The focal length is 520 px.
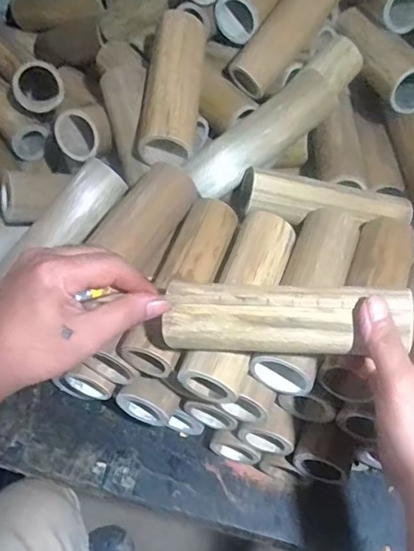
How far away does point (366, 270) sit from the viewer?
1.500 feet

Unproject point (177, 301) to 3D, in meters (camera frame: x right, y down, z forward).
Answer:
(-0.021, 0.019, 0.375)

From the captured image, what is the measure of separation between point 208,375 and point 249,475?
7.63 inches

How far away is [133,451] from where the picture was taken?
55.3 centimetres

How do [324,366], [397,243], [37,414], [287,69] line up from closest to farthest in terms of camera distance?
[324,366] < [397,243] < [37,414] < [287,69]

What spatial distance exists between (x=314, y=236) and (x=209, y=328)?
0.17 metres

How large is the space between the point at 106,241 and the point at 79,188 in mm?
113

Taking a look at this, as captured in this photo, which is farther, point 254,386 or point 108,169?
point 108,169

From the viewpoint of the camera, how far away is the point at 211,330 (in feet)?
1.22

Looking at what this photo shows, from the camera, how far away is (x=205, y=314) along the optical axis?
37.2 cm

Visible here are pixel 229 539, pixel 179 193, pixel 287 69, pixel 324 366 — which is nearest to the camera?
pixel 324 366

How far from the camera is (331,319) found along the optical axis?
0.35 metres

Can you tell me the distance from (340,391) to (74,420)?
30.1cm

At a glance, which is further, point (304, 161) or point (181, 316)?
point (304, 161)

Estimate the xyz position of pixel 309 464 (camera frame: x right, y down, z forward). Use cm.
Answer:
(9.6, 17.7, 46.7)

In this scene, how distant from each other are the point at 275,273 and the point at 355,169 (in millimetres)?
194

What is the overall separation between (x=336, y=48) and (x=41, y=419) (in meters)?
0.54

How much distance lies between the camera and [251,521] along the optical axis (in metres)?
0.50

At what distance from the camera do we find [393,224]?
19.23 inches

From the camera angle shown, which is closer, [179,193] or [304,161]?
[179,193]

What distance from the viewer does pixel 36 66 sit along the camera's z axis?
0.67 meters

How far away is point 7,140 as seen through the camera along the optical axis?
0.72 meters

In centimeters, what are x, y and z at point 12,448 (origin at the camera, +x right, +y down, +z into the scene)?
(-20.8, 18.6, 55.5)
